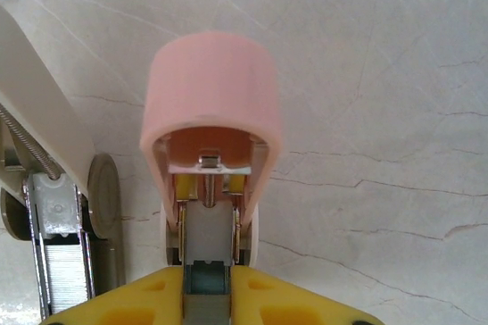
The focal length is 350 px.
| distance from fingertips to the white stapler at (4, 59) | 7.0cm |
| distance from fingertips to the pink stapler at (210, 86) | 6.0cm |
